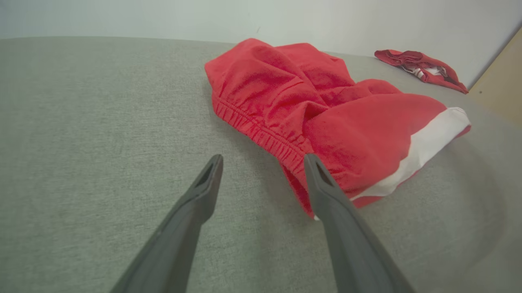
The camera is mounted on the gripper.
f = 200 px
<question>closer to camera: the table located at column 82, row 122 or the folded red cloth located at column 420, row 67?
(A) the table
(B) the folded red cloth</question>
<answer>A</answer>
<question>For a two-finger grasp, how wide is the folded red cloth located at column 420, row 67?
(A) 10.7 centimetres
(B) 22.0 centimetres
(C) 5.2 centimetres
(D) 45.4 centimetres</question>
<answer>C</answer>
